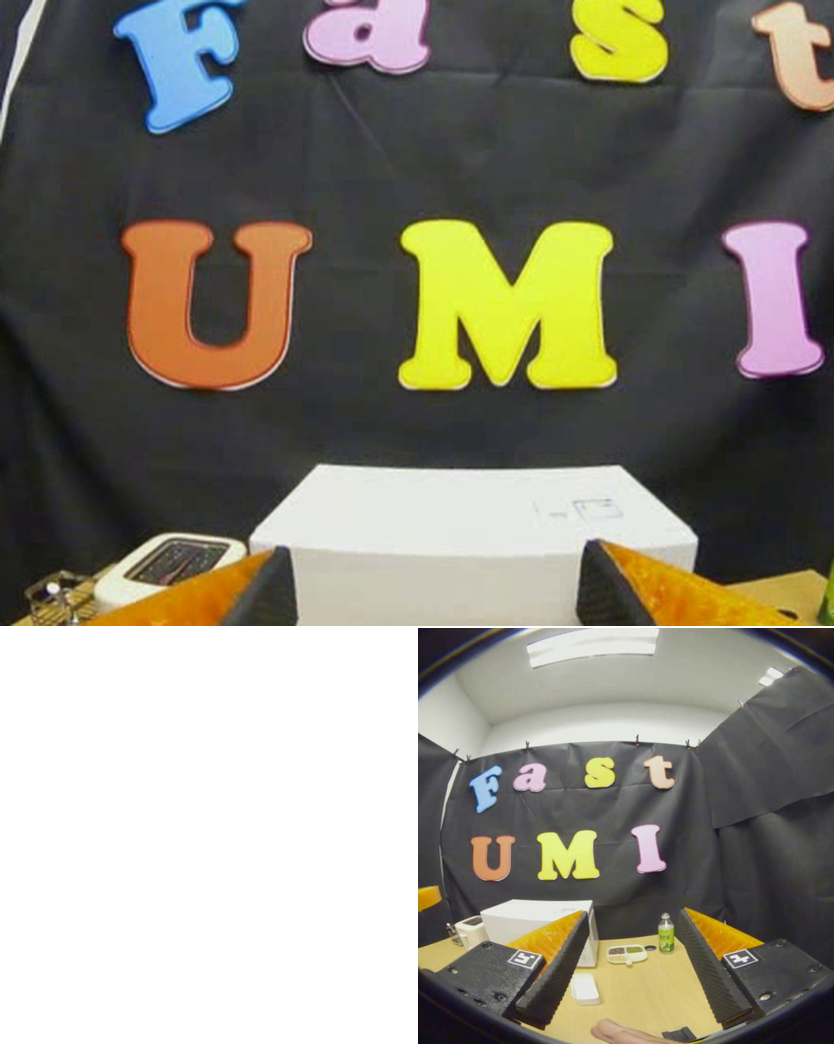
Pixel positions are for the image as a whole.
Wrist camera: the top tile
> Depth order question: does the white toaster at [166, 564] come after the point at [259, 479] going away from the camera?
Nope
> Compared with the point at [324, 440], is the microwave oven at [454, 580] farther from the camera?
Nope
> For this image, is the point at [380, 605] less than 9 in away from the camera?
Nope
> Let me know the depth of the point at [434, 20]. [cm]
94.3 cm from the camera.
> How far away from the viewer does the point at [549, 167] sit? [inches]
Somewhere near 36.4 in.
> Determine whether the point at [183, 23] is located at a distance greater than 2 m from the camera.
Nope
